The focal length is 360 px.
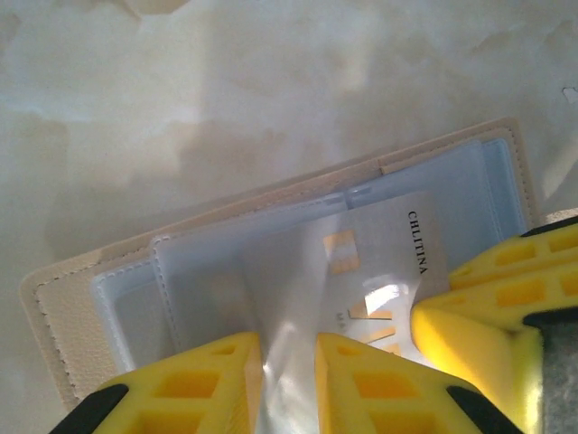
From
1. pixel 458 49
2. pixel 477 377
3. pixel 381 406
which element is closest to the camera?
pixel 381 406

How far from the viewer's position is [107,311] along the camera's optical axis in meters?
0.088

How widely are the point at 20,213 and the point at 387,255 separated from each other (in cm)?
9.4

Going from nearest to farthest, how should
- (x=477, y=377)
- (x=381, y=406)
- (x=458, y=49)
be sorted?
1. (x=381, y=406)
2. (x=477, y=377)
3. (x=458, y=49)

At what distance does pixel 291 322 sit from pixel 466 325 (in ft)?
0.140

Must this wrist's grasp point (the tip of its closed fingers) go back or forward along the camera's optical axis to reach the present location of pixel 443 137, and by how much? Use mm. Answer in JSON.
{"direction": "forward", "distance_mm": 30}

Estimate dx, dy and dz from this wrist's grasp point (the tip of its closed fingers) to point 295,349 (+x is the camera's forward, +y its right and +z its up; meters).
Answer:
(0.003, 0.003, -0.001)

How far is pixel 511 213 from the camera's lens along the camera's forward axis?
4.94 inches

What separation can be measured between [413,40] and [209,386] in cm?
12.2

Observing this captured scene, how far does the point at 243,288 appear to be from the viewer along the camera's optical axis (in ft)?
0.301

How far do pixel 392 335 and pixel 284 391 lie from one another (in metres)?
0.035

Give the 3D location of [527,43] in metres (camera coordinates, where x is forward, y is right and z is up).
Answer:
(0.138, 0.096, 0.069)

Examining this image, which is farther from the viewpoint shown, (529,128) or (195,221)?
(529,128)

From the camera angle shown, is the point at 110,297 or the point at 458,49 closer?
the point at 110,297

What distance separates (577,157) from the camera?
0.148 metres

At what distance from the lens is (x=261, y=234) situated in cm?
9.3

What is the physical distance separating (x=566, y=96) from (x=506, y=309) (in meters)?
0.119

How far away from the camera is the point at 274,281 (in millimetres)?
94

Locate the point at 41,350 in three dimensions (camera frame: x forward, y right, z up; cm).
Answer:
(8.5, -5.8, -3.1)

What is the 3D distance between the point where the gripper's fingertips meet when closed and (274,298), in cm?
1.4

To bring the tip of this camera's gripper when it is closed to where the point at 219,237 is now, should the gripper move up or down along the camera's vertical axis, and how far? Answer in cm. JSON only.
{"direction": "up", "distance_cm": 3.0}

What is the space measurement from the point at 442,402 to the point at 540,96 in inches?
5.40

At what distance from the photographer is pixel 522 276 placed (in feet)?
0.280

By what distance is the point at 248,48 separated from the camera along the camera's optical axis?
0.101 meters

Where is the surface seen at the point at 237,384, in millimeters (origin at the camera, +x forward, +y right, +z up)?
(65, -8, -30)

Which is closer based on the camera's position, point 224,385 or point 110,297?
point 224,385

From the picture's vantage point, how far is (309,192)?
107mm
